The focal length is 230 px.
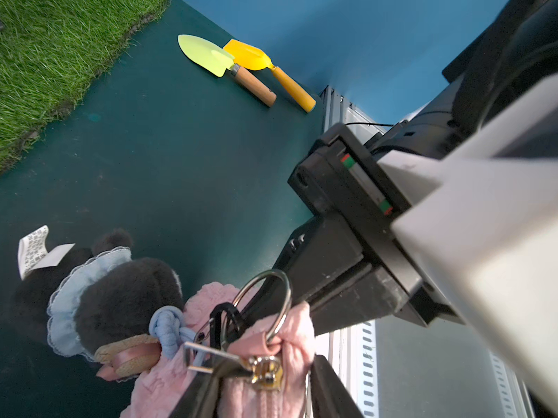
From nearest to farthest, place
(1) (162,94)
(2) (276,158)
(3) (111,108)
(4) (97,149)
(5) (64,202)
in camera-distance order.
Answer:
1. (5) (64,202)
2. (4) (97,149)
3. (3) (111,108)
4. (1) (162,94)
5. (2) (276,158)

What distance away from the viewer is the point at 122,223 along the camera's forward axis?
9.39 inches

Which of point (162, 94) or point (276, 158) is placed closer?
point (162, 94)

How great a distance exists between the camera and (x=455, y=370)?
0.42 metres

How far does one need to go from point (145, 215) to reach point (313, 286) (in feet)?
0.74

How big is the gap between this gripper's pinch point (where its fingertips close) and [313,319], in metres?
0.03

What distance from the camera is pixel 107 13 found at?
326 mm

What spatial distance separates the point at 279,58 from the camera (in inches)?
19.99

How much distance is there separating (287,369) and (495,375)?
0.64 m

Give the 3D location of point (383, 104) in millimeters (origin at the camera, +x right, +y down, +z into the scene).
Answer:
(241, -225, 571)

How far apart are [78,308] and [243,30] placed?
0.51 metres

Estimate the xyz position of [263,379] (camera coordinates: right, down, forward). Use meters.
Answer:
(-0.006, 0.055, 0.077)

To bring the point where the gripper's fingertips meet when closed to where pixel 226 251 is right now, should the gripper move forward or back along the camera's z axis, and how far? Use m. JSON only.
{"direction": "forward", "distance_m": 0.194}

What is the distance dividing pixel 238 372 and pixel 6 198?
267 millimetres

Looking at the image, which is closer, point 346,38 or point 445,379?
point 445,379

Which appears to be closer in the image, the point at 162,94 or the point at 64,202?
the point at 64,202

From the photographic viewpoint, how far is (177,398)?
0.10 m

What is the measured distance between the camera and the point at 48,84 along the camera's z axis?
24.9 centimetres

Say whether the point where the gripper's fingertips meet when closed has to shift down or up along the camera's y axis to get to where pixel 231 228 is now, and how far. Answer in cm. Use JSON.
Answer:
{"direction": "up", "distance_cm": 3.1}

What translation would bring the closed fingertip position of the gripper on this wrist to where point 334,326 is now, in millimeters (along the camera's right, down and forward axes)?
(30, -6, 13)

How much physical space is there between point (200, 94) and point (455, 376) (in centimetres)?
62.3

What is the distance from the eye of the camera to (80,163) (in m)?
0.24

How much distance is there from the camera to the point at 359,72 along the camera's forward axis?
1.703ft

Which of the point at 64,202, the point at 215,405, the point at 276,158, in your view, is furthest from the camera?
the point at 276,158

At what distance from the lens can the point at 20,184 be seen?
0.21 metres

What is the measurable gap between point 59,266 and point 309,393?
0.20m

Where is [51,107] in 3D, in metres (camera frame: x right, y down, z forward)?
(-0.242, -0.101, 0.243)
